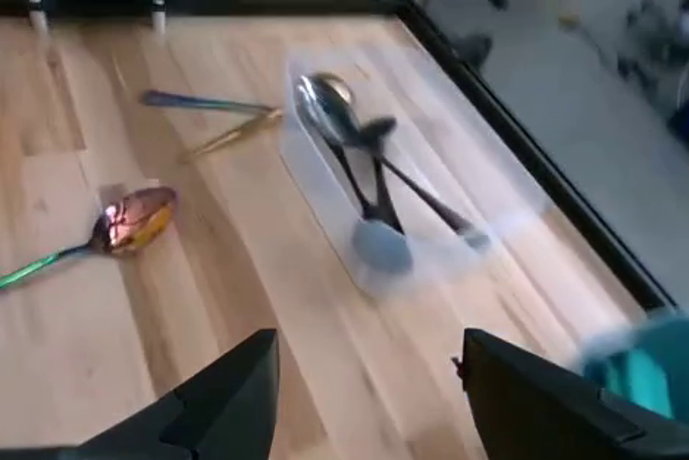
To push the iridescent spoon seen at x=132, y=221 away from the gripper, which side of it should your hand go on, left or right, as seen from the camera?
right
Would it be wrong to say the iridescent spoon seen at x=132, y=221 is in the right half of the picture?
yes
